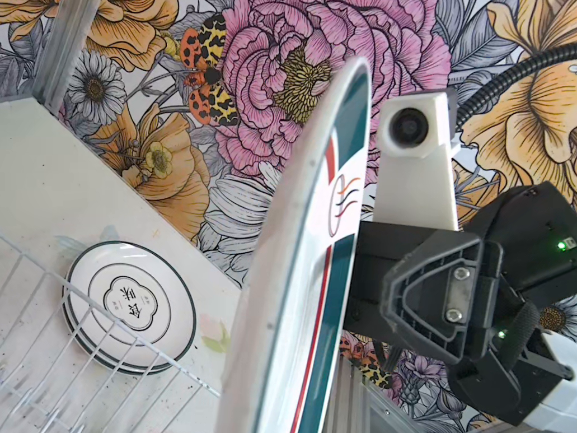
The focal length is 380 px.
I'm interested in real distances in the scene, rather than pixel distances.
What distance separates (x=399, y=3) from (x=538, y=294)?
1.306 feet

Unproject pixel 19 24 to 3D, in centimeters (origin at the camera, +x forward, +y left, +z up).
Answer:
(52.8, 40.9, 27.4)

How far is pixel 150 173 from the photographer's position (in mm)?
700

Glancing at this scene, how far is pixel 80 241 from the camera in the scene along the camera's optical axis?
48.5 centimetres

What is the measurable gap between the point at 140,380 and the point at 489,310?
1.137 feet

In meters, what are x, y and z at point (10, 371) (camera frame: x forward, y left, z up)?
(0.326, 0.279, -0.146)

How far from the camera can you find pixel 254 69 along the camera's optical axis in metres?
0.602

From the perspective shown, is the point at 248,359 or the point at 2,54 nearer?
the point at 248,359

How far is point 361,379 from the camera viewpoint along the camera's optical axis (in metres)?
0.752

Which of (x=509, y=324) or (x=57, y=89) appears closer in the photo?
(x=509, y=324)

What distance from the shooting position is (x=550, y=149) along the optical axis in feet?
1.911

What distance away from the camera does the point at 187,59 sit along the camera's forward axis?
2.009ft

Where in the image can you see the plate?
[299,300]

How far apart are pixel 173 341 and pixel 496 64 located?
0.532m

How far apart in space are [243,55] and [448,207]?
454mm

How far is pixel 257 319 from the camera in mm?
72

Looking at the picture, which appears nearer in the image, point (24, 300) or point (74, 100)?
point (24, 300)

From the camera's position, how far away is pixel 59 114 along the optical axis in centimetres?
68.7
